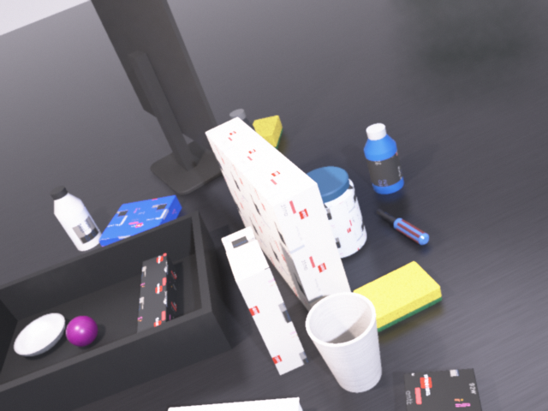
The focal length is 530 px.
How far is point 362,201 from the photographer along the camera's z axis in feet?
2.955

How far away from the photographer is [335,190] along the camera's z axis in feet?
2.411

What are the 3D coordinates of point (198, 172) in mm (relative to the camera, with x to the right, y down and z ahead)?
(-167, -73, 1164)

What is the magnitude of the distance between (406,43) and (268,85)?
39.6cm

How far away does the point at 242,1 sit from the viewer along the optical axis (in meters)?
2.569

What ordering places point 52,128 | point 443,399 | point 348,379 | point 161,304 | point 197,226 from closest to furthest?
point 443,399, point 348,379, point 161,304, point 197,226, point 52,128

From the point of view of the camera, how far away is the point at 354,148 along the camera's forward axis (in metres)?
1.057

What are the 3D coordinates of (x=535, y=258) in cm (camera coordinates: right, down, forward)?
(33.8, 6.8, 68.1)

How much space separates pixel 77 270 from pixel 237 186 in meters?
0.328

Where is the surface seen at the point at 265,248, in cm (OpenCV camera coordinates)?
(-1.3, 6.8, 83.0)

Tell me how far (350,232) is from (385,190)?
158 mm

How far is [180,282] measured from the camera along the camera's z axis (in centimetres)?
86.7

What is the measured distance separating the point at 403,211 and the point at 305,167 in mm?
272

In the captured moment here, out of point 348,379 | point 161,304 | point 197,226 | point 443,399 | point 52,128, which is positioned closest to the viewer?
point 443,399

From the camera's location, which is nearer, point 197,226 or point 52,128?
point 197,226

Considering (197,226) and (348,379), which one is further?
(197,226)

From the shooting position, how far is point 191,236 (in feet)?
2.969

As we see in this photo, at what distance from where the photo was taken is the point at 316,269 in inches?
26.28

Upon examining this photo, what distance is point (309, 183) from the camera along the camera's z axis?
2.024ft

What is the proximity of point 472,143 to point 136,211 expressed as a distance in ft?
2.134

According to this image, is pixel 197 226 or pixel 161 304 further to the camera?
pixel 197 226

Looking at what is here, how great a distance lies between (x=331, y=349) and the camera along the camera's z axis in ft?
1.801

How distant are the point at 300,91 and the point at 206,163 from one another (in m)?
0.369
